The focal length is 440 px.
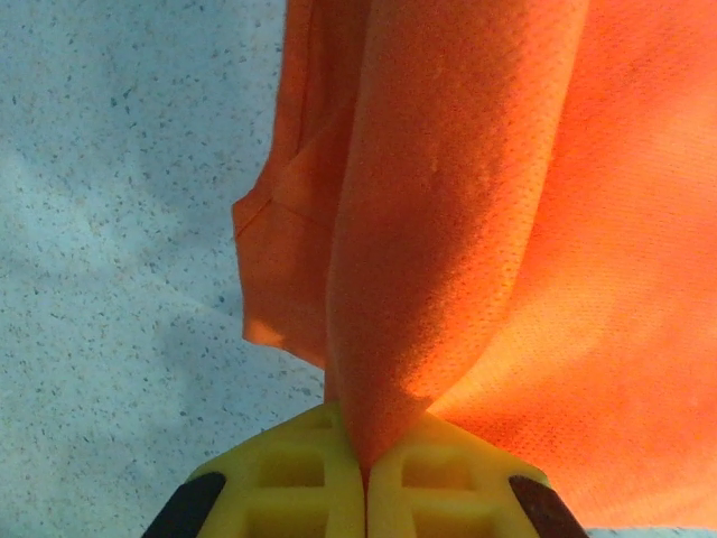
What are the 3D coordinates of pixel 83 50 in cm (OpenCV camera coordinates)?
(-13.4, -10.6, 21.1)

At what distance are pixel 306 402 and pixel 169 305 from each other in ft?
0.293

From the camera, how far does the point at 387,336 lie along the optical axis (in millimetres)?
74

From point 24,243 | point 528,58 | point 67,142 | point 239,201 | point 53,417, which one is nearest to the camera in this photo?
point 528,58

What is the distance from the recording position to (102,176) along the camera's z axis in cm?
22.5

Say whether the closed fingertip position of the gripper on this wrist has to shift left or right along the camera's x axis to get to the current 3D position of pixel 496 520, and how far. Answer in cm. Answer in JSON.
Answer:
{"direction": "right", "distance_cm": 1.6}

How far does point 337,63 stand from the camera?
0.542 ft

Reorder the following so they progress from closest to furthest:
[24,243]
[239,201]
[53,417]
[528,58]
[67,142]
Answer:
[528,58]
[239,201]
[67,142]
[24,243]
[53,417]

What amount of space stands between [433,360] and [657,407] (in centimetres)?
8.7

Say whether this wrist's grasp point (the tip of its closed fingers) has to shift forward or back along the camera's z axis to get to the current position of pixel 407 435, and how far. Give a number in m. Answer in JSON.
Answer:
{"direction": "back", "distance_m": 0.018}

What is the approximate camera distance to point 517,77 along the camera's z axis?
0.221 feet

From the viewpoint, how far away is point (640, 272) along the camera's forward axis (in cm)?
11.7

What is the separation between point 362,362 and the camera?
0.076 m

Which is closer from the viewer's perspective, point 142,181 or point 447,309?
point 447,309

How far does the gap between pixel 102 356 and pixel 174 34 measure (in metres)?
0.185

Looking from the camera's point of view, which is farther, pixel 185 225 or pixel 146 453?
pixel 146 453

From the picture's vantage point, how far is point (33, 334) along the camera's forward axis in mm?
276

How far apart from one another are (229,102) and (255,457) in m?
0.165

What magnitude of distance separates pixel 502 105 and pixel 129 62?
201 mm

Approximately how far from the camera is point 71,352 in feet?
0.879

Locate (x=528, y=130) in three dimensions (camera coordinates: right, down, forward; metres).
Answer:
(0.027, -0.022, 0.069)

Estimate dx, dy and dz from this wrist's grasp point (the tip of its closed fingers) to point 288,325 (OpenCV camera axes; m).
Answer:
(-0.032, -0.009, 0.097)

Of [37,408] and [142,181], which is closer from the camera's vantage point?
[142,181]

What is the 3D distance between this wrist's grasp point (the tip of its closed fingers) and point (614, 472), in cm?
7.3

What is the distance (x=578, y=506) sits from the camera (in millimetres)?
115

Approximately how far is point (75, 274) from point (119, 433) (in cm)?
10.3

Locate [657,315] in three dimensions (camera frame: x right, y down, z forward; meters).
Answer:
(0.082, 0.013, 0.118)
